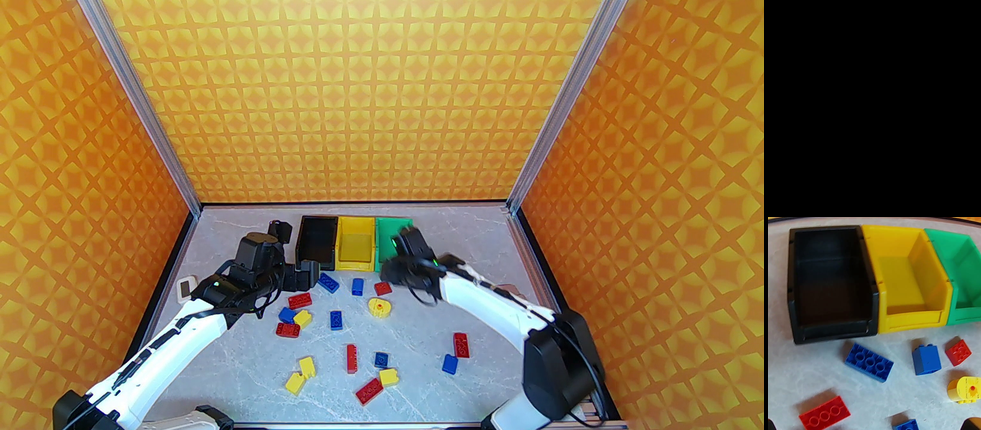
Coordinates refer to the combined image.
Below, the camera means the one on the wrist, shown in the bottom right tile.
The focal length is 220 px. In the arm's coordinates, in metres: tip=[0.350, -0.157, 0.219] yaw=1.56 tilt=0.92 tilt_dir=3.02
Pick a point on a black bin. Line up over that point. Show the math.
Black bin: at (831, 332)
Spot straight below the gripper: (830, 418)
Error right in the picture ≈ -0.001 m
Error up in the picture ≈ 0.118 m
Picture right, in the arm's axes = (cos(yaw), sin(yaw)) = (cos(1.56), sin(1.56)) = (0.011, 1.000)
Picture up, in the arm's axes = (-sin(yaw), cos(yaw)) = (-1.000, 0.011)
Move = error right × picture right + error up × picture up = -0.001 × (0.011, 1.000) + 0.118 × (-1.000, 0.011) = (-0.118, 0.000) m
Goal = tip + move = (0.350, -0.157) + (-0.118, 0.000) = (0.232, -0.157) m
Distance to move = √((-0.118)² + 0.000²) = 0.118 m
Lined up before moving (within 0.02 m)? 0.118 ≥ 0.02, so no
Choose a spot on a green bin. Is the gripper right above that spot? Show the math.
Green bin: at (967, 312)
Spot straight below the gripper: (830, 418)
Error right in the picture ≈ 0.228 m
Error up in the picture ≈ 0.162 m
Picture right, in the arm's axes = (cos(yaw), sin(yaw)) = (cos(1.56), sin(1.56)) = (0.011, 1.000)
Picture up, in the arm's axes = (-sin(yaw), cos(yaw)) = (-1.000, 0.011)
Move = error right × picture right + error up × picture up = 0.228 × (0.011, 1.000) + 0.162 × (-1.000, 0.011) = (-0.159, 0.230) m
Goal = tip + move = (0.350, -0.157) + (-0.159, 0.230) = (0.191, 0.073) m
Distance to move = √((-0.159)² + 0.230²) = 0.280 m
Lined up (within 0.02 m)? 0.280 ≥ 0.02, so no
